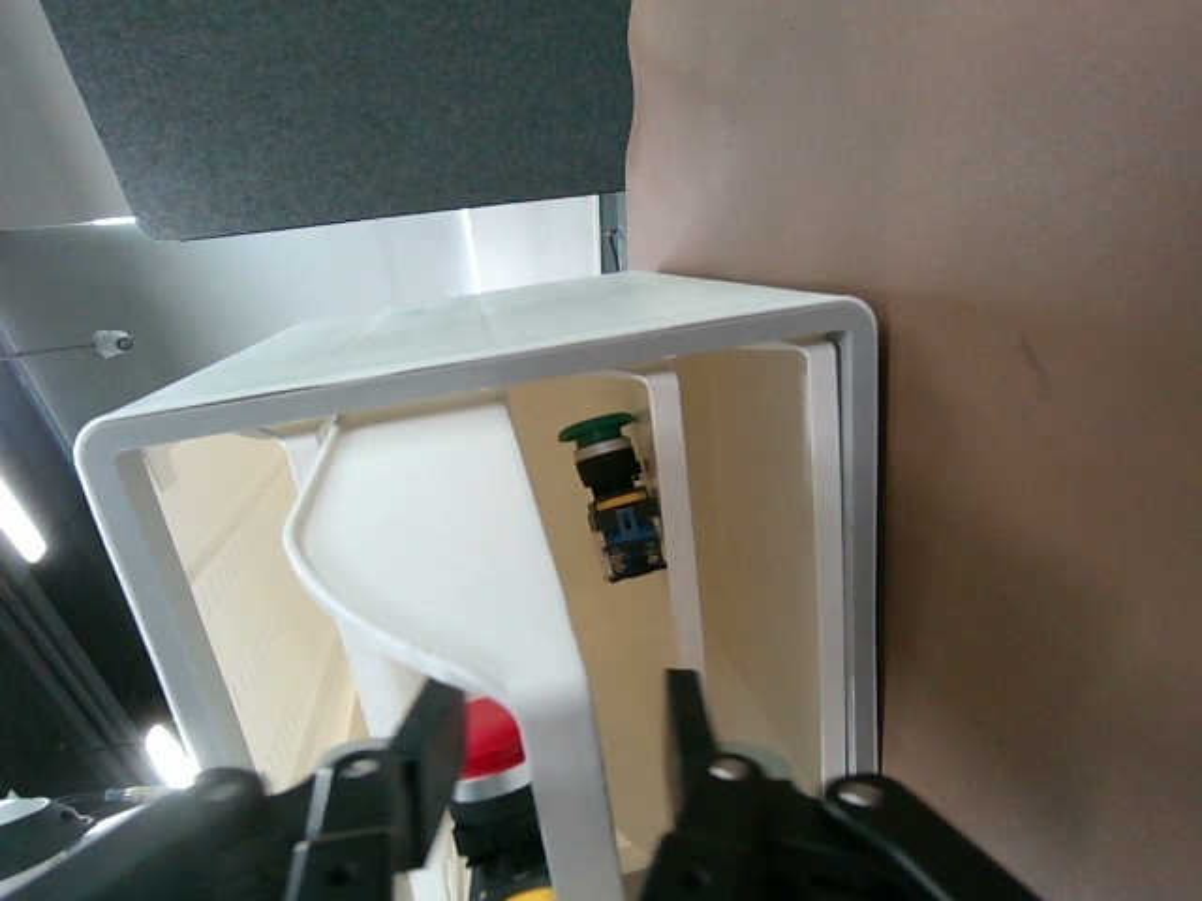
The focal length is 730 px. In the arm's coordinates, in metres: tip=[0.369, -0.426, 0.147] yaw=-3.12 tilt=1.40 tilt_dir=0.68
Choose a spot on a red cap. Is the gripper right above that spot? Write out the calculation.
Red cap: pixel (494, 740)
Where the gripper would land: (1138, 602)
Error right in the picture ≈ -0.009 m
Error up in the picture ≈ -0.014 m
Picture right, in the arm's axes = (cos(yaw), sin(yaw)) = (cos(-3.12), sin(-3.12)) = (-1.000, -0.022)
Picture up, in the arm's axes = (-sin(yaw), cos(yaw)) = (0.022, -1.000)
Move = error right × picture right + error up × picture up = -0.009 × (-1.000, -0.022) + (-0.014) × (0.022, -1.000) = (0.009, 0.014) m
New position = tip + move = (0.369, -0.426) + (0.009, 0.014) = (0.378, -0.412) m
Length of the move = √(0.009² + 0.014²) = 0.017 m
Lined up (within 0.02 m)? 0.017 < 0.02, so yes
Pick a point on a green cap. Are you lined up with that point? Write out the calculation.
Green cap: pixel (594, 430)
Where the gripper would land: (1138, 602)
Error right in the picture ≈ -0.178 m
Error up in the picture ≈ -0.065 m, ignoring height (the point only appears above the landing spot because of the viewpoint)
Picture right, in the arm's axes = (cos(yaw), sin(yaw)) = (cos(-3.12), sin(-3.12)) = (-1.000, -0.022)
Picture up, in the arm's axes = (-sin(yaw), cos(yaw)) = (0.022, -1.000)
Move = error right × picture right + error up × picture up = -0.178 × (-1.000, -0.022) + (-0.065) × (0.022, -1.000) = (0.177, 0.069) m
New position = tip + move = (0.369, -0.426) + (0.177, 0.069) = (0.546, -0.357) m
Length of the move = √(0.177² + 0.069²) = 0.190 m
Lined up (within 0.02 m)? 0.190 ≥ 0.02, so no
